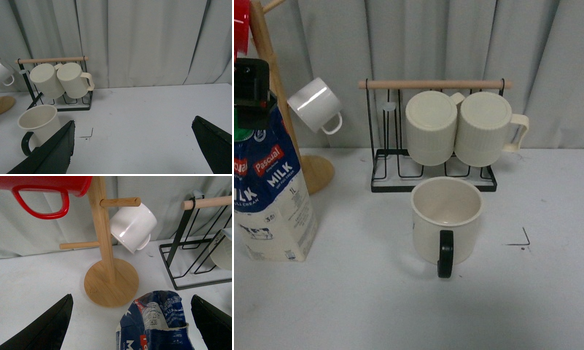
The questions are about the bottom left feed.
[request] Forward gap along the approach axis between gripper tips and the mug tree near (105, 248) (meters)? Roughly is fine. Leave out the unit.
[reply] 0.13
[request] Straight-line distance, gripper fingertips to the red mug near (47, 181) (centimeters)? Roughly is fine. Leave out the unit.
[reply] 11
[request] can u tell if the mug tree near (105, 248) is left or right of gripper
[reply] left
